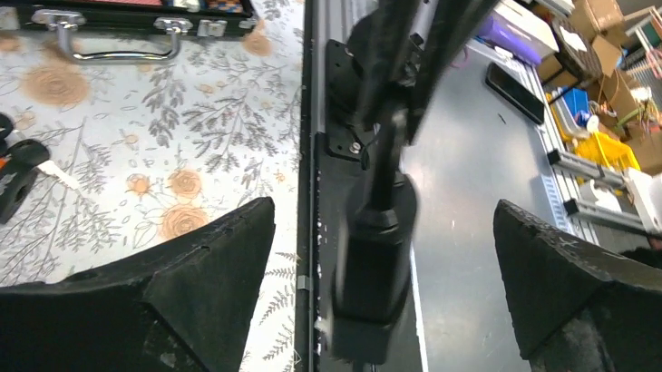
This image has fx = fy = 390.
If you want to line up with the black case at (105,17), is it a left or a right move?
left

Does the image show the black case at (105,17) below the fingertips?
no

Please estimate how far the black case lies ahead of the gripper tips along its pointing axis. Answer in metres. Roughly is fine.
0.26

